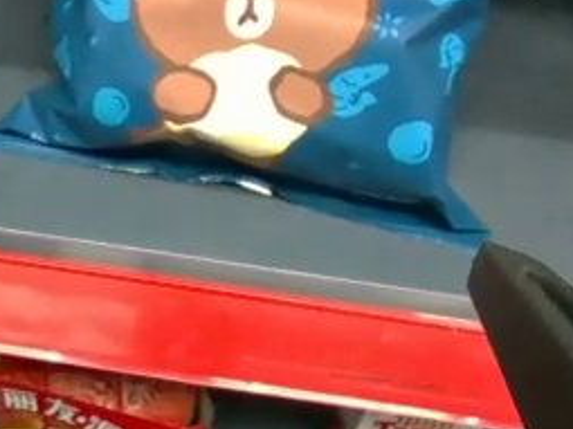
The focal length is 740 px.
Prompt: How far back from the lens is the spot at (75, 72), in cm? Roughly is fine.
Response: 28

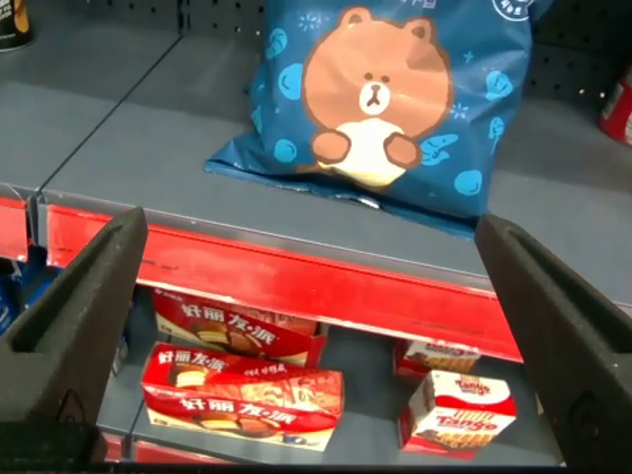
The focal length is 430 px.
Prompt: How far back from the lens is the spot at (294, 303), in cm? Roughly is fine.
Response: 28

